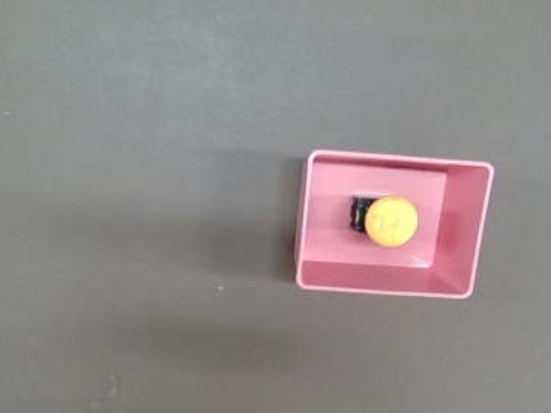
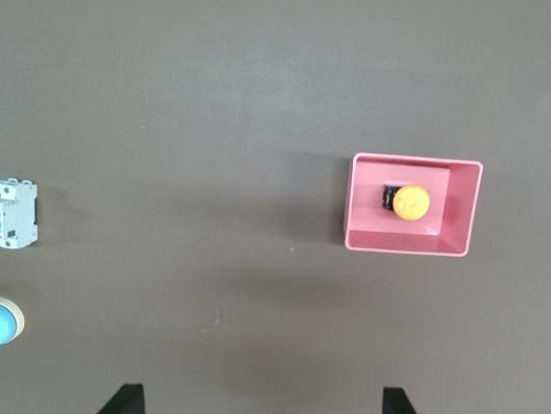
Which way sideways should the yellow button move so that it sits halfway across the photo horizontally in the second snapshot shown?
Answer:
Left.
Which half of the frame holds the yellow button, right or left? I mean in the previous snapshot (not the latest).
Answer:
Right.
